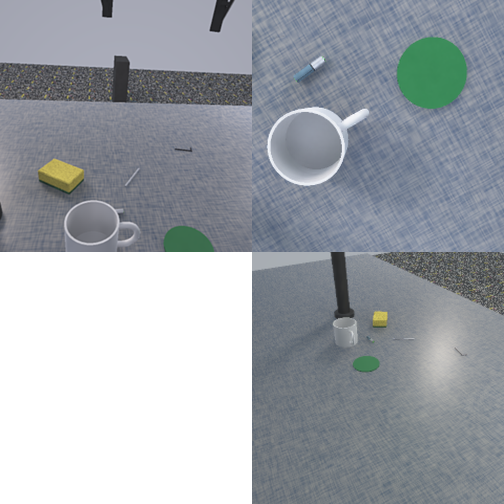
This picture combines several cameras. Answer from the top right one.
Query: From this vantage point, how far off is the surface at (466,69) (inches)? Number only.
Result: 17.7
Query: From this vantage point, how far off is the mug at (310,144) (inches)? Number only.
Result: 17.7
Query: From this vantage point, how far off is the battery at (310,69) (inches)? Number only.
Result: 17.2
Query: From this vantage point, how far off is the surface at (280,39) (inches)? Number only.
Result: 17.4
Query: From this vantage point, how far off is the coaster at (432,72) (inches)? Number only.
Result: 17.6
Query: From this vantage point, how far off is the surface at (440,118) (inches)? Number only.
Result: 18.0
